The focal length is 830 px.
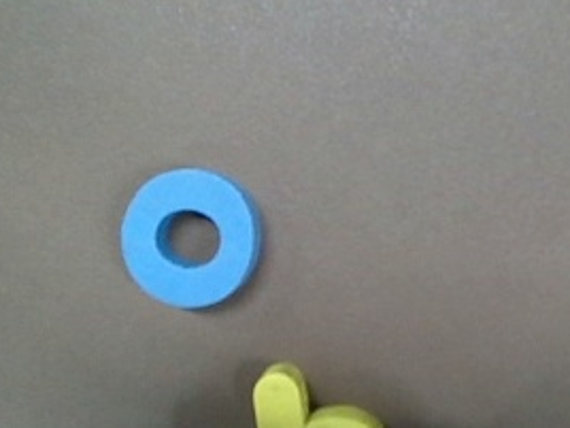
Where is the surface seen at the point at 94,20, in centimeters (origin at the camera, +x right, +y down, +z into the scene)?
(-3.6, -3.7, 16.0)

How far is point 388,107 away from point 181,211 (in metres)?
0.042

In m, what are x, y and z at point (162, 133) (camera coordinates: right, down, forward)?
(-0.023, -0.015, 0.159)

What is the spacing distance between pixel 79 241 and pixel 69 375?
0.086 ft

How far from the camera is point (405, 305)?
15.3 cm

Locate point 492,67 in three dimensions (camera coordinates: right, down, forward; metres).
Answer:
(0.038, -0.027, 0.147)

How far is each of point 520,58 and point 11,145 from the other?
0.322 feet

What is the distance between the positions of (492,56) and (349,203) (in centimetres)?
3.8

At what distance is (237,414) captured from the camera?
0.160 meters

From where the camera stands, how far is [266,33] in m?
0.154

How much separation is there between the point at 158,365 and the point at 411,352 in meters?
0.049

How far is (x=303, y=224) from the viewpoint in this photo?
156mm

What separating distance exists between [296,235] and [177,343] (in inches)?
1.23

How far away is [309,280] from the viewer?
0.156m

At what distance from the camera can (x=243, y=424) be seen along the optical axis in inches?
6.32

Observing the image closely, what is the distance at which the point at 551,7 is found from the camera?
0.475 feet

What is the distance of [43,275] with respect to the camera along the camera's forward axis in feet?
0.543

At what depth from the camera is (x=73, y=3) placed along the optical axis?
0.161 metres
